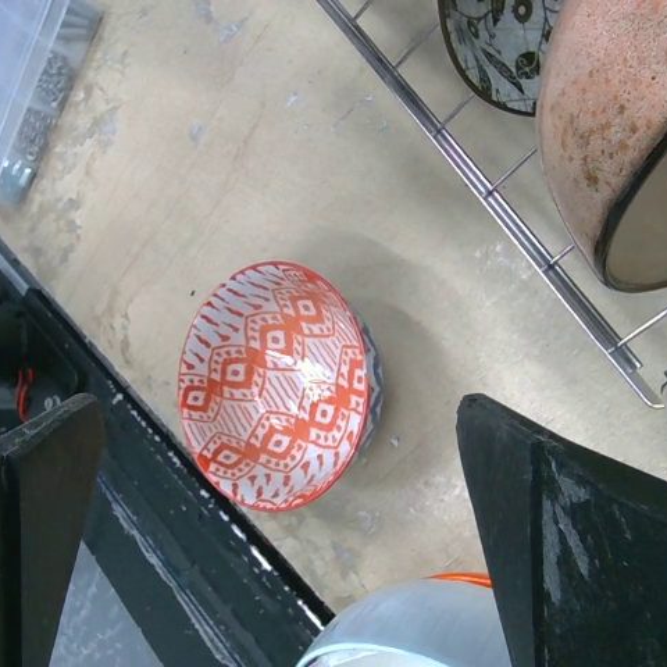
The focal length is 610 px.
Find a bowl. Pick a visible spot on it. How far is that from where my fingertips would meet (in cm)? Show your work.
Where the fingertips would meet: at (280, 405), depth ≈ 15.0 cm
Bowl: at (281, 367), depth ≈ 33.7 cm
Ahead = object depth - fingertip depth = 33.7 - 15.0 = 18.7 cm
Right of the fingertips ≈ -0.1 cm
Down from the fingertips ≈ -0.2 cm
Total distance = sqrt(ahead^2 + right^2 + down^2) = sqrt(18.7^2 + (-0.1)^2 + (-0.2)^2) = 18.7 cm
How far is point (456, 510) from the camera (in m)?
0.28
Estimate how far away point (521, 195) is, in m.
0.28
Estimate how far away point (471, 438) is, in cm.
14.0
